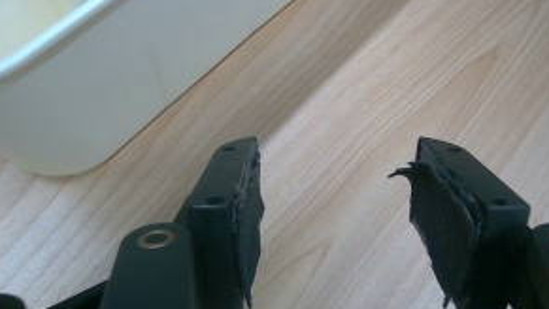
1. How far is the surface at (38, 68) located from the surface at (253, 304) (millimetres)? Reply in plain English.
I get 105 millimetres.
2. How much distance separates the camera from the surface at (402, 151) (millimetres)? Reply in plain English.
It's roughly 187 millimetres from the lens.
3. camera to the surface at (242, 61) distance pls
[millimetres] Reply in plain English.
The surface at (242, 61) sits about 200 millimetres away.
